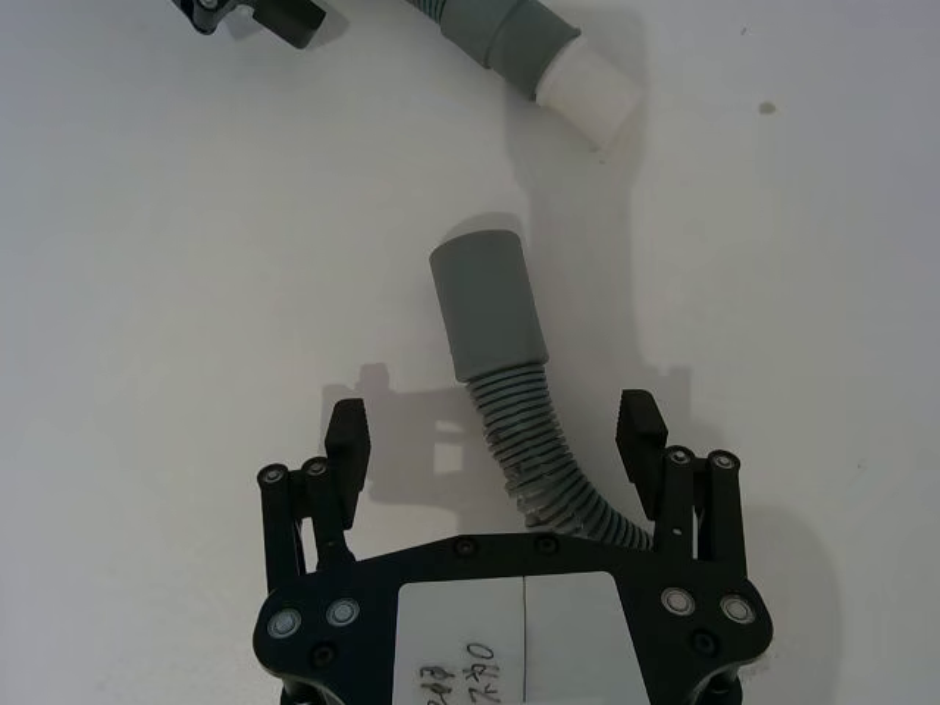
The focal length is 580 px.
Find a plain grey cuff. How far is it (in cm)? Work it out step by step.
Location: (485, 309)
Edge pixels: (470, 232), (502, 369)
Span in pixels = sqrt((502 - 470)**2 + (369 - 232)**2) = 141 px
Actual span ~ 3.7 cm
Distance = focal length * actual span / span in pixels = 580 * 3.7 / 141 = 15.2 cm
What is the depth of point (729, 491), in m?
0.140
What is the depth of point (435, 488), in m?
0.163
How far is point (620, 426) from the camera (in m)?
0.162
